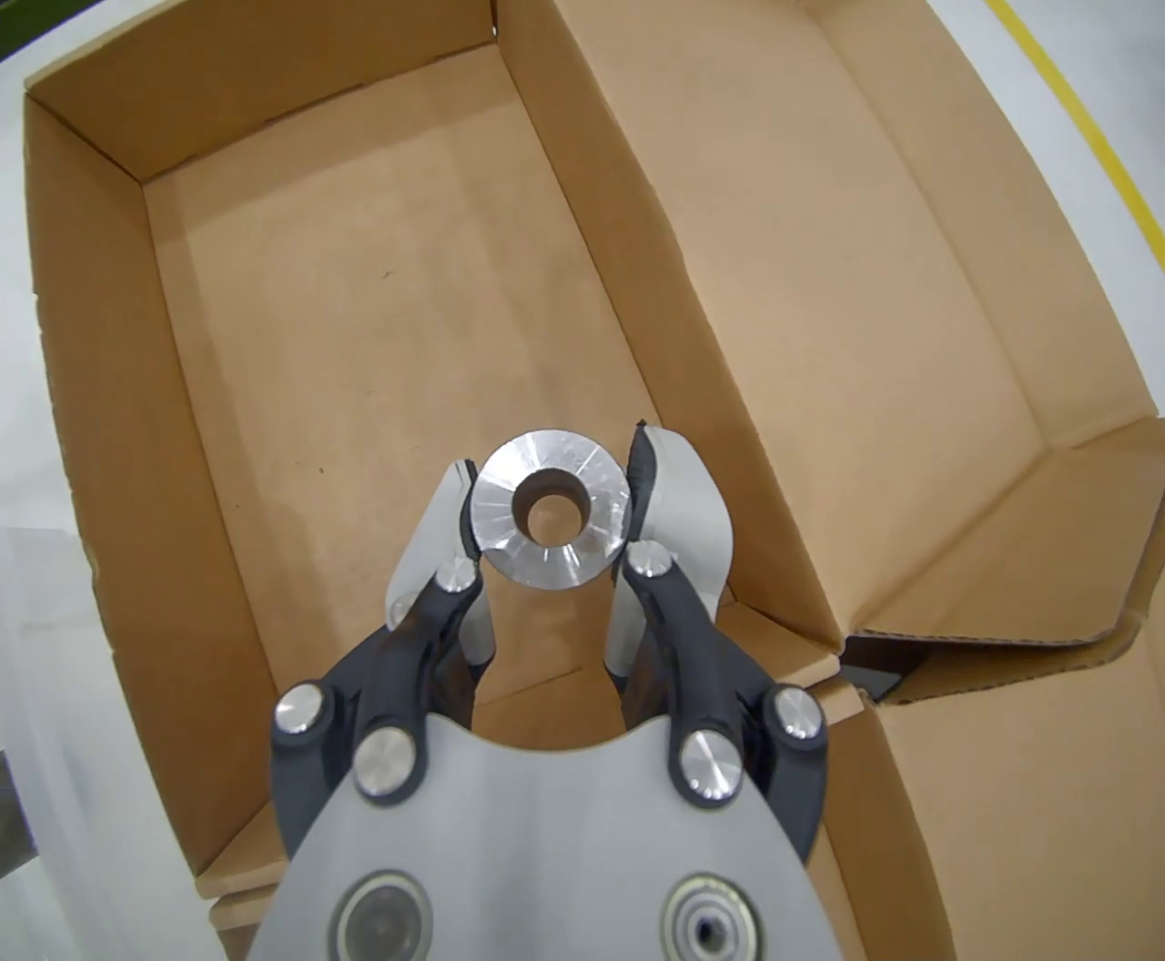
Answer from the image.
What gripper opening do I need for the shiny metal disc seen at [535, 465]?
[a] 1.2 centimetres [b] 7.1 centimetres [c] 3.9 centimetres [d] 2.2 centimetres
c
